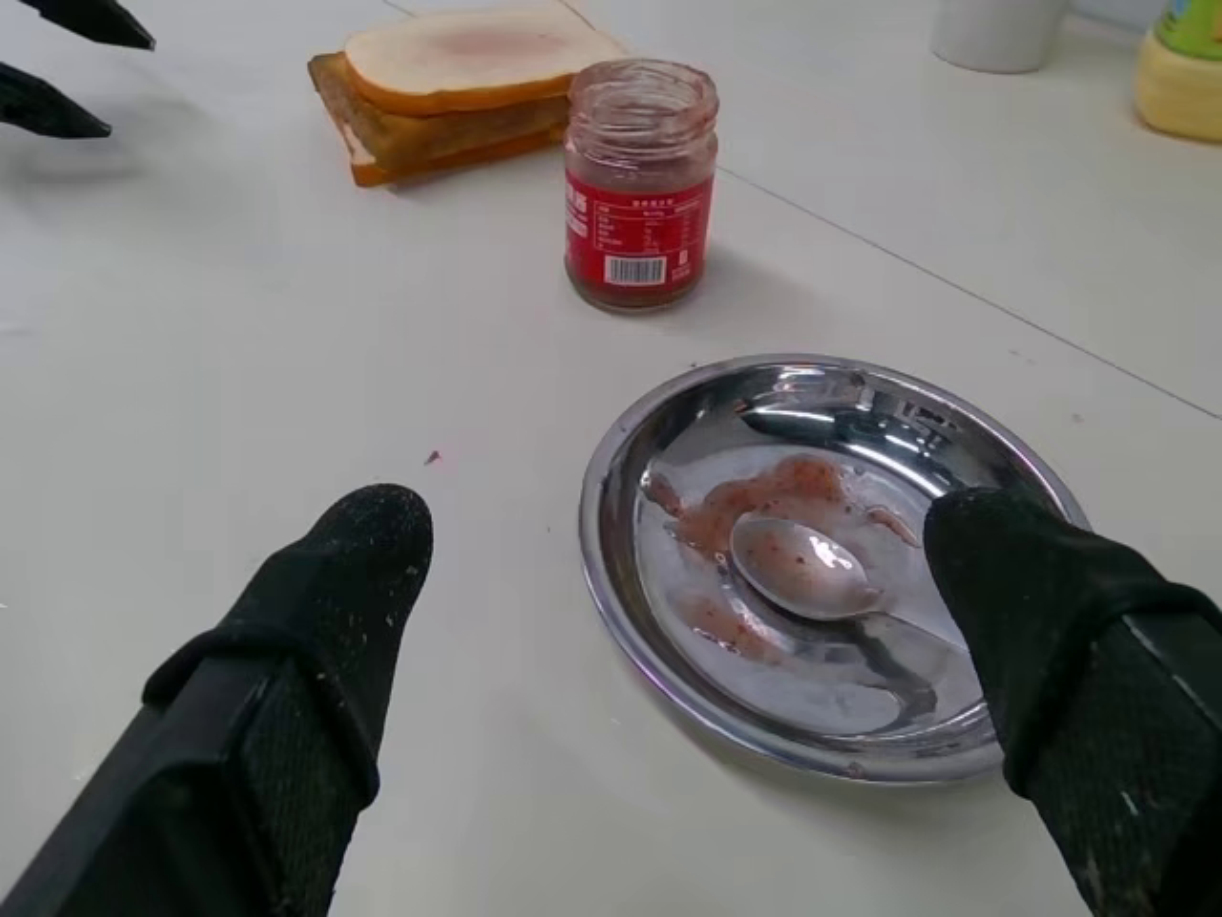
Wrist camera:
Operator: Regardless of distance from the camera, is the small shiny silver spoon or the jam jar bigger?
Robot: the jam jar
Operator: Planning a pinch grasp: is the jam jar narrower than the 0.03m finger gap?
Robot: nope
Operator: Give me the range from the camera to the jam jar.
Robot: Roughly 0.261m.
